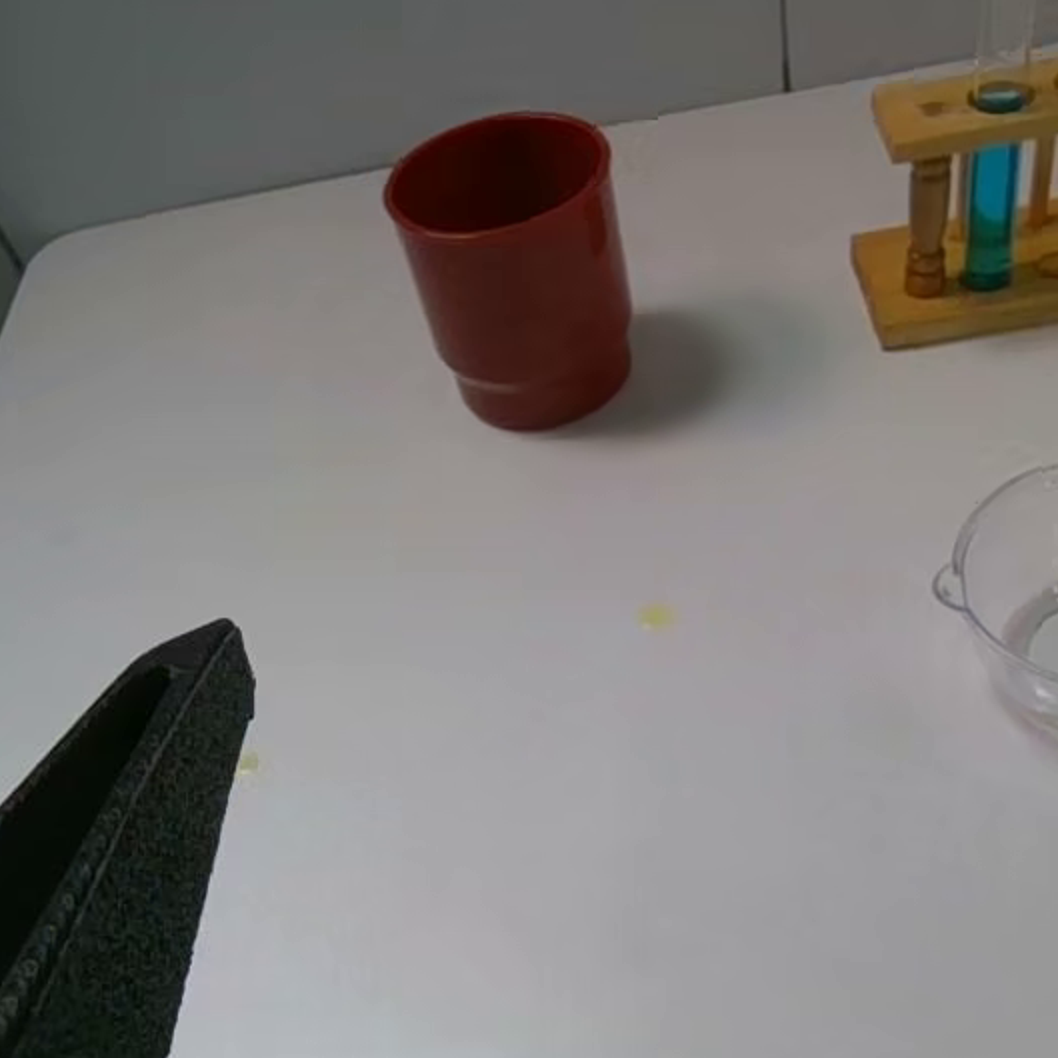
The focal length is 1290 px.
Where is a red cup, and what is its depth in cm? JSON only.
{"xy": [503, 189], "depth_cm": 49.5}
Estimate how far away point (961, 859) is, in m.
0.362
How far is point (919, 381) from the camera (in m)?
0.489
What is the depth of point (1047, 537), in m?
0.409
